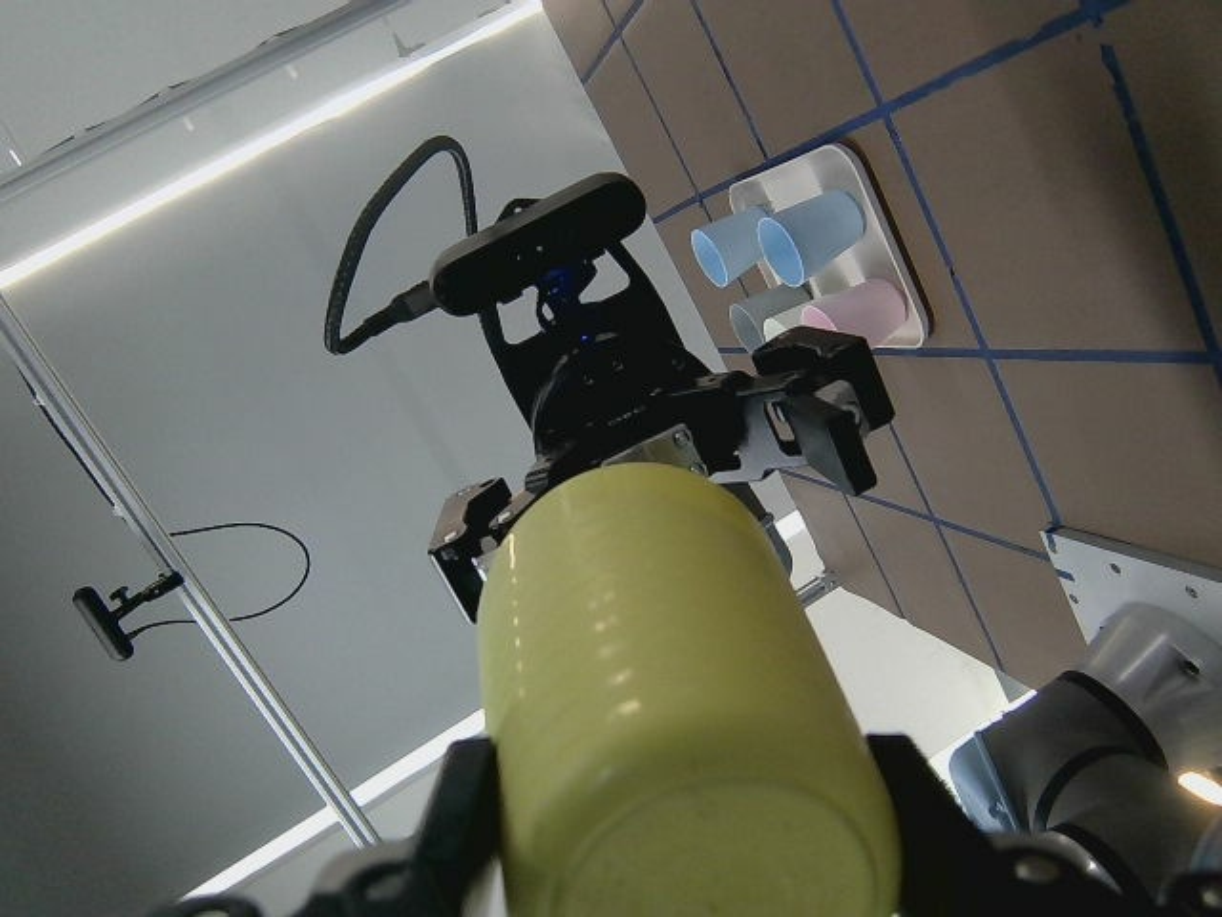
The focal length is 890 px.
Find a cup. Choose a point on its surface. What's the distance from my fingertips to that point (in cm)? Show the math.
Where the fingertips would meet: at (680, 778), depth ≈ 16.0 cm
Cup: at (812, 230), depth ≈ 85.5 cm
Forward = object depth - fingertip depth = 85.5 - 16.0 = 69.5 cm
Right of the fingertips ≈ 17.8 cm
Down from the fingertips ≈ -27.7 cm
Straight-line distance = √(forward² + right² + down²) = √(69.5² + 17.8² + (-27.7)²) = 76.9 cm
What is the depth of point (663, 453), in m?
0.290
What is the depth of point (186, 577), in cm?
131.4
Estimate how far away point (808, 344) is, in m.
0.286
